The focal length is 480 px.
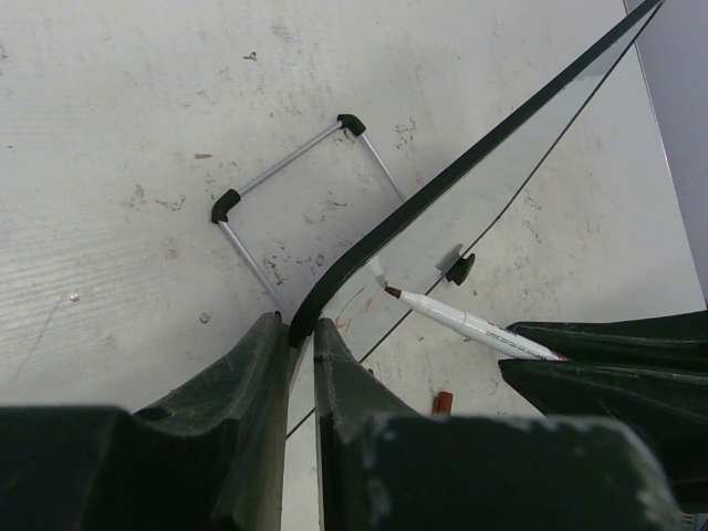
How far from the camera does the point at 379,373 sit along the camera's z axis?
1.238 ft

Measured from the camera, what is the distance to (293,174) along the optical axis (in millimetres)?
359

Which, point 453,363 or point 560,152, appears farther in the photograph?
point 560,152

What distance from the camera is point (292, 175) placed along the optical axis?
0.358 m

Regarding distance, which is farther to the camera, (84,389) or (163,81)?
(163,81)

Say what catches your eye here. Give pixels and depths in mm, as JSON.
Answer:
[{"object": "red marker cap", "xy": [444, 401], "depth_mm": 407}]

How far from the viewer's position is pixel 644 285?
0.647 m

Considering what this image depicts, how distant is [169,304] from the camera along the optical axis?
29.0cm

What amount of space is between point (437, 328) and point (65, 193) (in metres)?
0.302

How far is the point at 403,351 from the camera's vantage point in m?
0.395

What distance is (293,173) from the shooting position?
0.359m

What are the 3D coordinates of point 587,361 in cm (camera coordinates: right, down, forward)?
(10.4, 4.3, 22.0)

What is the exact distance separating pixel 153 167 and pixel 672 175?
32.59 inches

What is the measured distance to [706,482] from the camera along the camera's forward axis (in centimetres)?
20.9

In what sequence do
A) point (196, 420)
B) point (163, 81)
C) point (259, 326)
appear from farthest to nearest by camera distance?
point (163, 81) > point (259, 326) > point (196, 420)

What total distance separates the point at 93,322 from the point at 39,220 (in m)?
0.064

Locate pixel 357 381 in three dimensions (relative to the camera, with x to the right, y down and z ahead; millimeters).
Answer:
(1, 22, 91)
